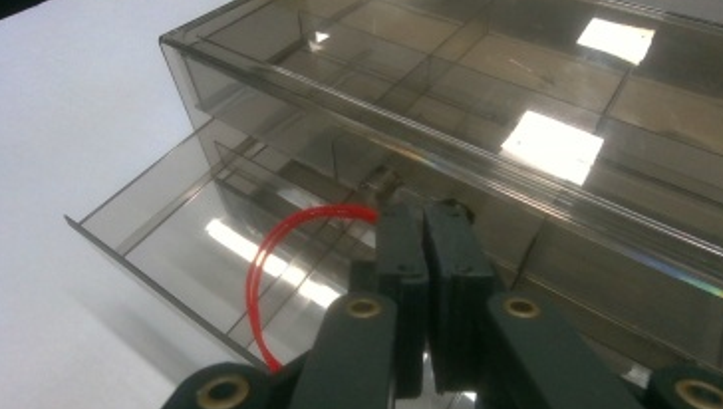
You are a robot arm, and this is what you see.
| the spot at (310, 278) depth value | 21.8 cm |
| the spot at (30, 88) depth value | 33.3 cm |
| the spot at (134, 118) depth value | 30.6 cm |
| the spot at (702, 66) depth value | 16.7 cm |
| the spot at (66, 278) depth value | 22.3 cm |
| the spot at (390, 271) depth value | 7.6 cm |
